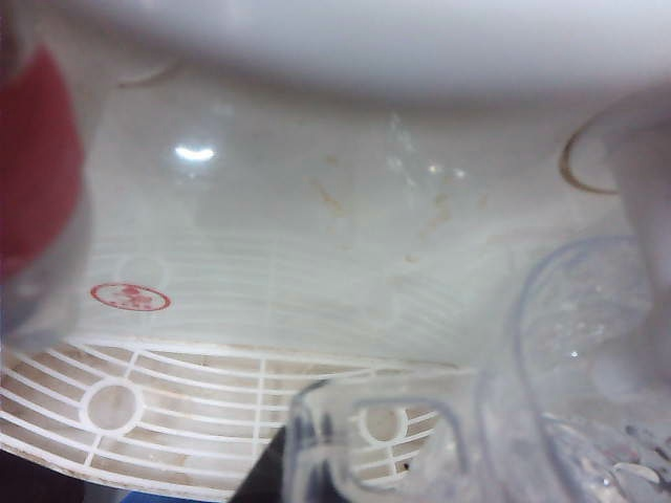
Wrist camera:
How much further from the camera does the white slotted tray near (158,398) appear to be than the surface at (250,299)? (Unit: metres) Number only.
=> 0.039
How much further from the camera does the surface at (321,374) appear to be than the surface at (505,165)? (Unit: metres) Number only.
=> 0.124
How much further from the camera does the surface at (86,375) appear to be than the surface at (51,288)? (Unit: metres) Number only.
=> 0.039
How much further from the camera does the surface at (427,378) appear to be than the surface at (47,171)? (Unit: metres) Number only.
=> 0.125
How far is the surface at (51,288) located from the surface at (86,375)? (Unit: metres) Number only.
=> 0.057
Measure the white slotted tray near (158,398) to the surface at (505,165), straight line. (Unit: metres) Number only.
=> 0.175
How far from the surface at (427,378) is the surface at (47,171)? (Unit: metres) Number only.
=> 0.180
